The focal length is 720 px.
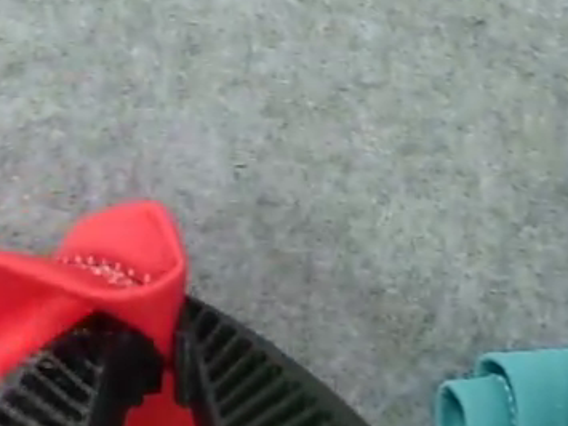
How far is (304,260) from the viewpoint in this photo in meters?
0.171

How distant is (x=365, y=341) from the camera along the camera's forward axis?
169 millimetres

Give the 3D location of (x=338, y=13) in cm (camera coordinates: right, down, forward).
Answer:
(1.4, -5.1, 19.1)

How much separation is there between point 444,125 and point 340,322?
0.057m

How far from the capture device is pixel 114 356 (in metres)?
0.118

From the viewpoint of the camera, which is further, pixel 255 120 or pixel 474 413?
pixel 255 120

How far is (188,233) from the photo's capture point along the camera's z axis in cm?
16.8

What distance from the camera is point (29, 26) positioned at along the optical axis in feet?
0.572

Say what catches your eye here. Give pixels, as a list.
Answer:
- red shirt (112, 263)

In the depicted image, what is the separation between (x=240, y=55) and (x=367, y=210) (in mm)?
50

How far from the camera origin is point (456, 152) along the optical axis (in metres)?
0.186

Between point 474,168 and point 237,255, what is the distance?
0.208ft

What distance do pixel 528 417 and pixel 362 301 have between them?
4.1 centimetres

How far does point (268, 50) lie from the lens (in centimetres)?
18.4

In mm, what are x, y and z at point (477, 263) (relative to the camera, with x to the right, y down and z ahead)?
(46, 12, 180)

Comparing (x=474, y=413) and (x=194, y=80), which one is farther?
(x=194, y=80)

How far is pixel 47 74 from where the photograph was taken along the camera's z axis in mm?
172
